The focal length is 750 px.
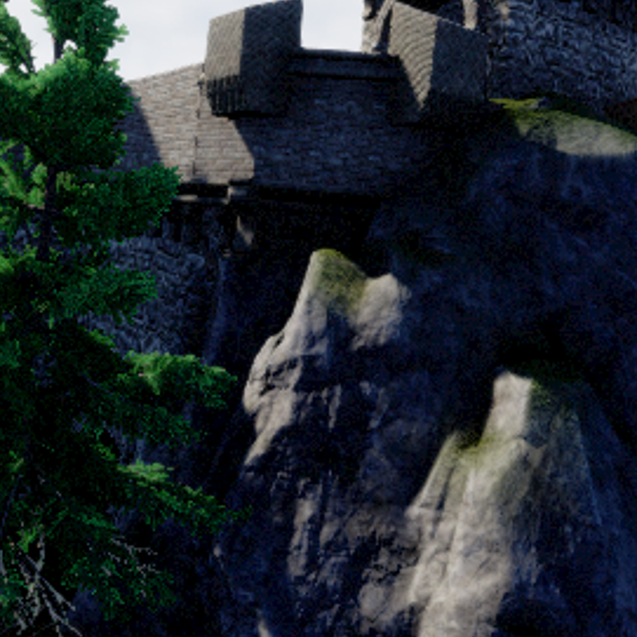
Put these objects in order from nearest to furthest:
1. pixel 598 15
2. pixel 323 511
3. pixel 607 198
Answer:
pixel 323 511 → pixel 607 198 → pixel 598 15

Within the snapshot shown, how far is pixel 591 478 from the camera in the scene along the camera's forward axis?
10.1 metres

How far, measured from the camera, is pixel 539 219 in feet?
42.1

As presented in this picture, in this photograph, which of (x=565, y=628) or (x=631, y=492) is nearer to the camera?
(x=565, y=628)

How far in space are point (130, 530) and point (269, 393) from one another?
13.6ft

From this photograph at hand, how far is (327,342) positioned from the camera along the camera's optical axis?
11.9 m

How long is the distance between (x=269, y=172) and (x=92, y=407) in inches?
245

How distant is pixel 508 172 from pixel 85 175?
710cm

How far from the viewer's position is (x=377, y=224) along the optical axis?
43.4 feet

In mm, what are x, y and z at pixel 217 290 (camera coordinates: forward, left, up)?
(14584, 1948, 608)

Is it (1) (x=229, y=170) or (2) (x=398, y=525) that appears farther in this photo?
(1) (x=229, y=170)

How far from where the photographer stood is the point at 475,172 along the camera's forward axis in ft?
42.7

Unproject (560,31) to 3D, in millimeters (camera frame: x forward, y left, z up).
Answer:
(15589, -5216, 6215)

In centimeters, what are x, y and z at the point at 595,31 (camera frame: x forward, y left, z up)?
(1631, -626, 651)

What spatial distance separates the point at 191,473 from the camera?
13.5 meters

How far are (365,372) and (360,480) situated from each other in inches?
62.5

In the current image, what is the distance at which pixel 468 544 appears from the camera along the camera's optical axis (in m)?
10.1

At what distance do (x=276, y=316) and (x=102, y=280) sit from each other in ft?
18.8

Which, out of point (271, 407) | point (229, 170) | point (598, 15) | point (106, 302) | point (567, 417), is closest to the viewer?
point (106, 302)

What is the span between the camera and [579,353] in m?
11.9

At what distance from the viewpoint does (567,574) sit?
382 inches

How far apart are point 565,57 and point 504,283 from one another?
22.2 ft

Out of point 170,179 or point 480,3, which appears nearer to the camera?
point 170,179
